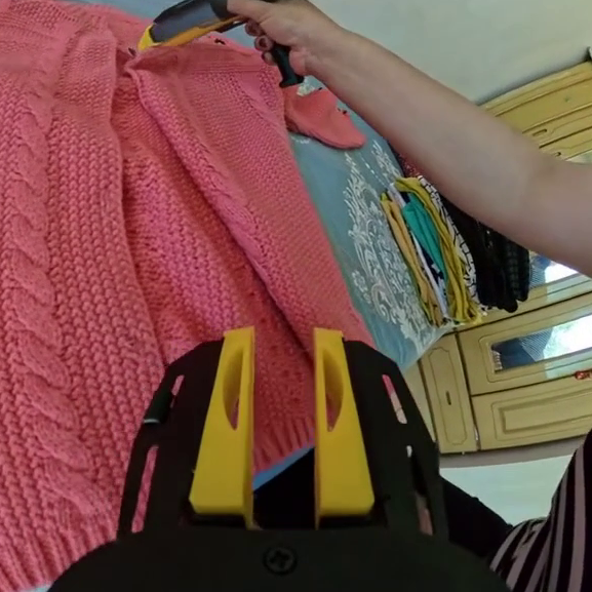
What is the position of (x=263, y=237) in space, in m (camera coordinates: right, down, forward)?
(-0.028, -0.051, 0.246)

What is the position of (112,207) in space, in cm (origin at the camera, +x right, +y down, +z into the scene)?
(-12.0, -6.3, 16.6)

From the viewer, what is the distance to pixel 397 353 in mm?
434

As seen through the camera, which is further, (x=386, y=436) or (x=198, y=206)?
(x=198, y=206)

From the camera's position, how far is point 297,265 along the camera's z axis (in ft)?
0.863

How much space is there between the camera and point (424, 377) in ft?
4.866

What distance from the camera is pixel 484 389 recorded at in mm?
1293

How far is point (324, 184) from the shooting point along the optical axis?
46.2 centimetres

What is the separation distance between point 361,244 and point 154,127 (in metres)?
0.350

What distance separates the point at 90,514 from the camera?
90mm

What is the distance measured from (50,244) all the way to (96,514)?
0.498 ft

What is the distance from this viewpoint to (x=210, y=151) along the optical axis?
24.3 centimetres

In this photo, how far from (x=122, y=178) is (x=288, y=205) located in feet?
0.542

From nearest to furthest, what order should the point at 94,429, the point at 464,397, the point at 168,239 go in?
the point at 94,429
the point at 168,239
the point at 464,397

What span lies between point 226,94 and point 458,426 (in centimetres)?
172.3

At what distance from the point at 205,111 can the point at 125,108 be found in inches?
3.54

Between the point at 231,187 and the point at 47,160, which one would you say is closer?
the point at 47,160

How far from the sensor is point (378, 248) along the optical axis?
0.522 m

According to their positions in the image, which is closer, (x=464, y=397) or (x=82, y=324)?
(x=82, y=324)

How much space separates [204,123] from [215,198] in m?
0.106

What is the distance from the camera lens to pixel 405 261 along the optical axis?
2.025 ft

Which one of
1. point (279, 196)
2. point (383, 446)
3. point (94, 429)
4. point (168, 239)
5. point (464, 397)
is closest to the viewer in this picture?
point (383, 446)

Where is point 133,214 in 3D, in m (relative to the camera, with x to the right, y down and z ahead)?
(-0.115, -0.062, 0.185)
